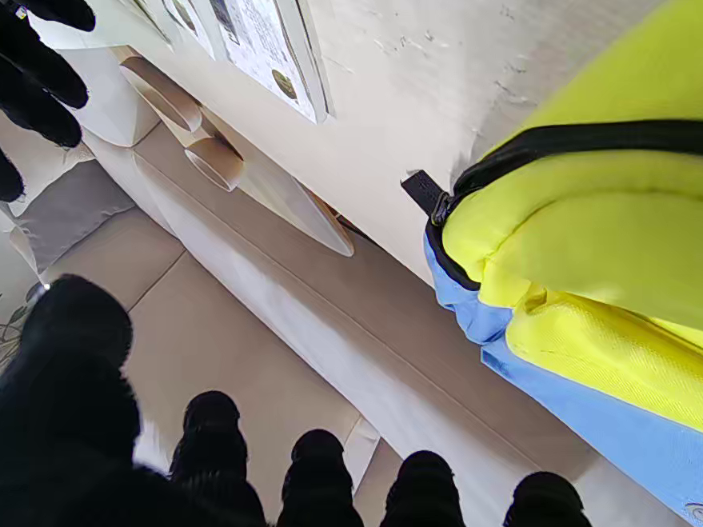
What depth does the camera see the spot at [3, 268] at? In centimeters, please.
69.1 cm.

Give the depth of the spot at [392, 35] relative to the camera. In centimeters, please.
21.4 cm.

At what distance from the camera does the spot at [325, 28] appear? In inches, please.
9.8 in.

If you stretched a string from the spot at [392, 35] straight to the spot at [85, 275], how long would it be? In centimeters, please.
65.5 cm.

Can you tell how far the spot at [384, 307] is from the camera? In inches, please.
22.1 in.

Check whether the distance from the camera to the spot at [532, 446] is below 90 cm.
Yes.

